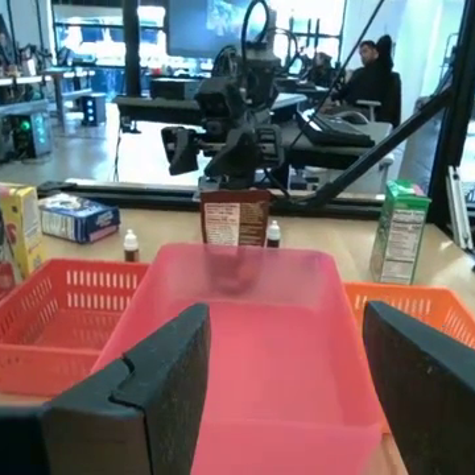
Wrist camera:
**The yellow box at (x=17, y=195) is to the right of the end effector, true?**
no

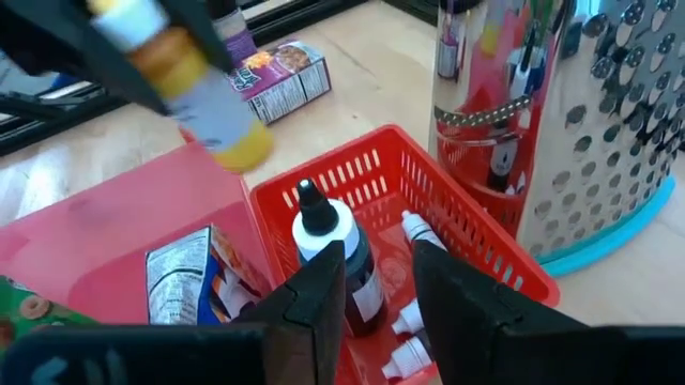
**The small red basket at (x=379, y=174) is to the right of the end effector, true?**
yes

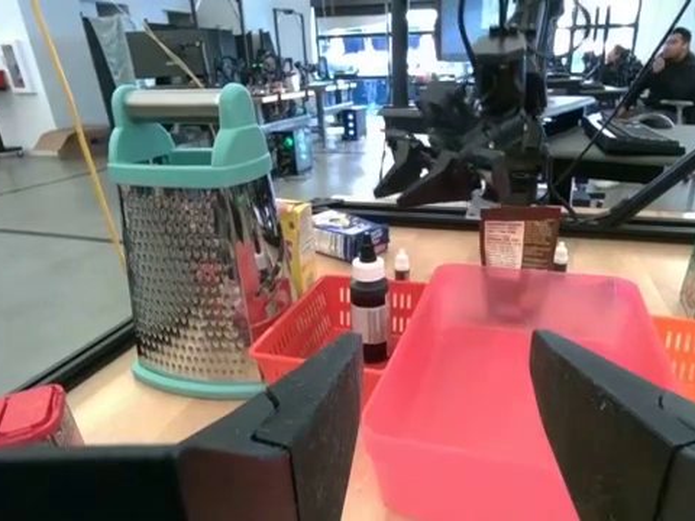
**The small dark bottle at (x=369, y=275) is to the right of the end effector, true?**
no

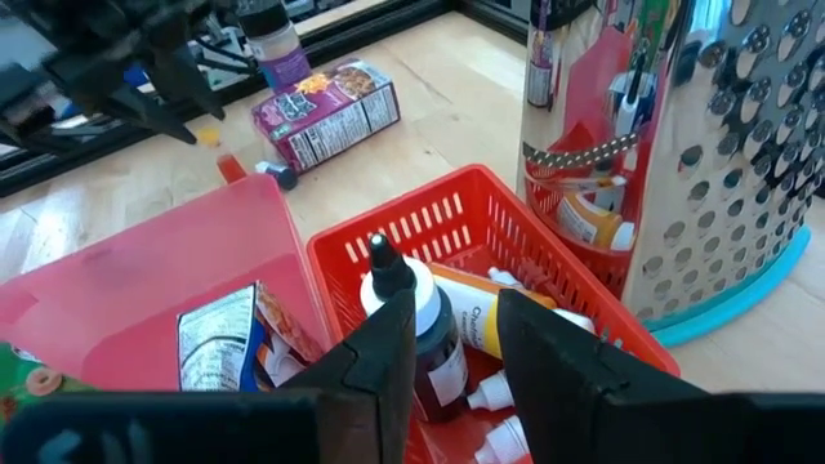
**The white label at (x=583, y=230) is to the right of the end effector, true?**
yes

